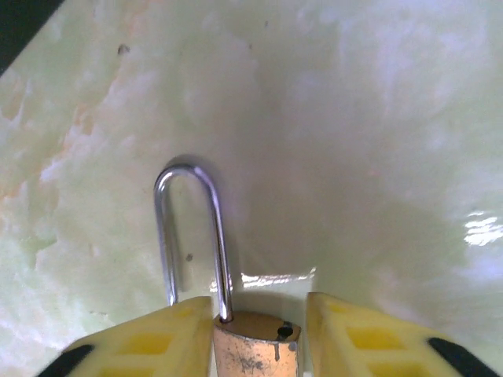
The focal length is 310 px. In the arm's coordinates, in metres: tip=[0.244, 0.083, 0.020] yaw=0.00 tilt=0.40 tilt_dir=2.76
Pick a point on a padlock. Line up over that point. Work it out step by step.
Padlock: at (252, 349)
Where the gripper would land: (270, 290)
Offset right in the image ≈ -0.001 m
Offset up in the image ≈ -0.012 m
Image right, in the arm's axes = (cos(yaw), sin(yaw)) = (cos(0.00), sin(0.00)) = (1.000, 0.000)
Image up, in the arm's axes = (-sin(yaw), cos(yaw)) = (0.000, 1.000)
Move = offset right * image right + offset up * image up = -0.001 * (1.000, 0.000) + (-0.012) * (0.000, 1.000) = (-0.001, -0.012) m
Target = tip + move = (0.244, 0.083) + (-0.001, -0.012) = (0.243, 0.071) m
Length of the move = sqrt((-0.001)^2 + (-0.012)^2) = 0.012 m
Already lined up (within 0.02 m)? 0.012 < 0.02, so yes
